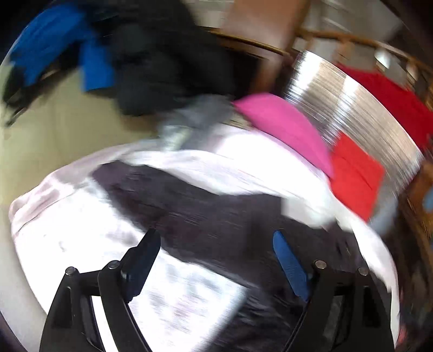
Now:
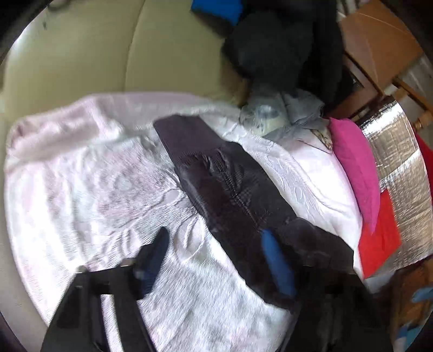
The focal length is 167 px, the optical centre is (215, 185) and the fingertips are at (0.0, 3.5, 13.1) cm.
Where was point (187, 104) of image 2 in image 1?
[107, 155]
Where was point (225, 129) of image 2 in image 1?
[139, 159]
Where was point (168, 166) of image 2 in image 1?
[104, 196]
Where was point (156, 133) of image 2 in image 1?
[93, 181]
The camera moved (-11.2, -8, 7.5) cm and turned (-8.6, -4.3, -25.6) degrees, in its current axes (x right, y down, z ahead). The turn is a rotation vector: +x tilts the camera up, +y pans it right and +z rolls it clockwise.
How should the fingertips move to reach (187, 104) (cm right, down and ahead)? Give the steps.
Match in image 1: (107, 155)
Lens distortion: too large to triangulate
Estimated depth: about 22.0 cm
Right of the camera: about -4.2 cm
Down from the camera: about -11.8 cm
Offset = (right, down, depth) - fingertips = (-4.2, -11.8, 22.0) - (0.0, 3.5, 13.1) = (-4.2, -15.3, 8.9) cm
Is that point where the fingertips would close? no
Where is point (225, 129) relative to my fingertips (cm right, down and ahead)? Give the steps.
Match in image 1: (139, 159)
Lens distortion: too large to triangulate
Estimated depth: about 26.9 cm
Right of the camera: about 1.6 cm
Down from the camera: about -9.5 cm
Offset = (right, down, depth) - fingertips = (1.6, -9.5, 26.9) - (0.0, 3.5, 13.1) = (1.6, -13.0, 13.8) cm
Is that point where the fingertips would close? no
